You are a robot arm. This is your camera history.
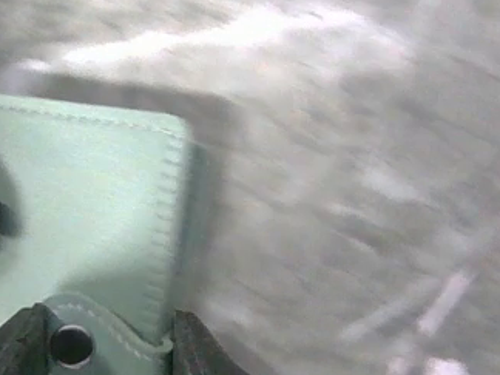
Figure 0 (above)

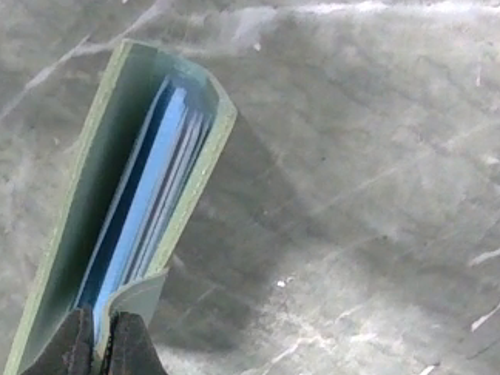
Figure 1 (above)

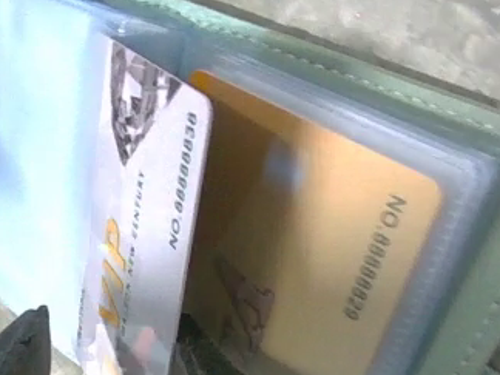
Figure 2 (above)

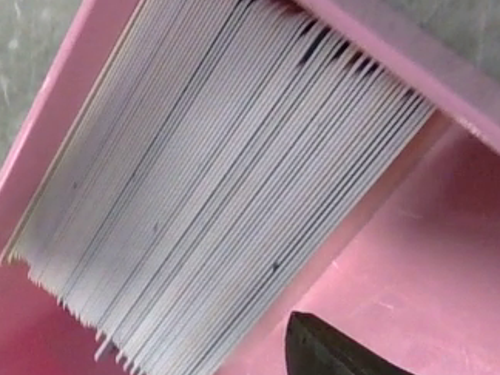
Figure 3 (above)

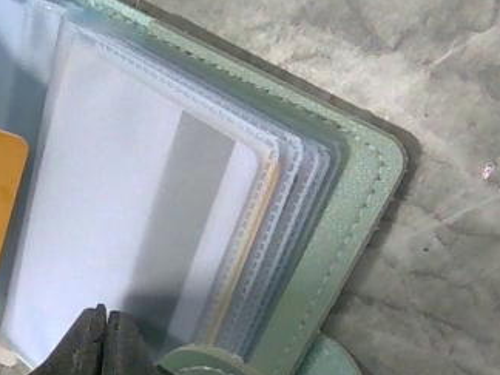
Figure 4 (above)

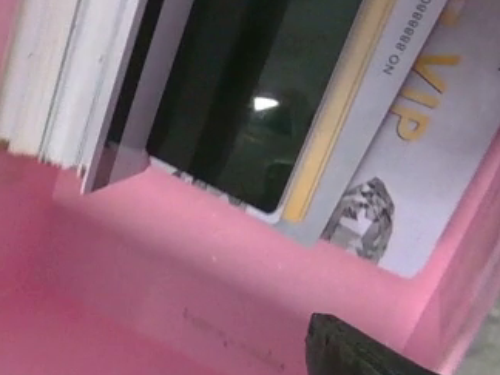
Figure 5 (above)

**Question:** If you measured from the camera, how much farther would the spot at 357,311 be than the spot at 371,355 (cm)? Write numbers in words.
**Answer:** Twelve centimetres.

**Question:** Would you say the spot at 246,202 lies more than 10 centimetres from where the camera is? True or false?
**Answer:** True.

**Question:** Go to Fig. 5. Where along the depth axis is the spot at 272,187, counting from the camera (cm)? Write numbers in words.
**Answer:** Twenty-two centimetres.

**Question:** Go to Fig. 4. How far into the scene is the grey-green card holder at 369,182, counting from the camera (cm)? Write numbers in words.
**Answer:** Twelve centimetres.

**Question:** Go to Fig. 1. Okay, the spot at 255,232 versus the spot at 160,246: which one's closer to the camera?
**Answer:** The spot at 160,246.

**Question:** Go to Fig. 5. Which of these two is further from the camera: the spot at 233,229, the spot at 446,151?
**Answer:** The spot at 233,229.

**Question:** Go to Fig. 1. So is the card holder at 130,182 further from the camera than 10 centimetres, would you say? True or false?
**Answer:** True.

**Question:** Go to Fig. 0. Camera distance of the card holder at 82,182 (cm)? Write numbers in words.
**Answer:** Fifteen centimetres.

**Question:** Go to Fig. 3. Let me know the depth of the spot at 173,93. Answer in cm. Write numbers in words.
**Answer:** Thirteen centimetres.

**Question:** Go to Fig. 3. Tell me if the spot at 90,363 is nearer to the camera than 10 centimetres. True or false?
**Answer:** False.

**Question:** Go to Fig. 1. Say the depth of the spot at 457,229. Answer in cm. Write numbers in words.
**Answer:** Twenty-one centimetres.

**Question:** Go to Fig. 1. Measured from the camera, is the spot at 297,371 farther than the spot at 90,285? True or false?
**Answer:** True.

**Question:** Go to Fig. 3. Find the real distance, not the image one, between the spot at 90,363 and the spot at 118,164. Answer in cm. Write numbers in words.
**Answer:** Eleven centimetres.

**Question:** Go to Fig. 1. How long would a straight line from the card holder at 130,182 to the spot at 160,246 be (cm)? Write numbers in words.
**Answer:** Two centimetres.

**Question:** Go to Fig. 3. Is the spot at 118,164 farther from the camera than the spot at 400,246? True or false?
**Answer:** False.

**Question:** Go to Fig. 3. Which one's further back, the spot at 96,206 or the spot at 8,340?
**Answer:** The spot at 8,340.

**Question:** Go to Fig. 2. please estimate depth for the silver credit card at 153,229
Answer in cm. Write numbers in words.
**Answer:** Thirteen centimetres.

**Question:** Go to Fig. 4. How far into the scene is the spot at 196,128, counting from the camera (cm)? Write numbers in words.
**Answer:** Thirteen centimetres.

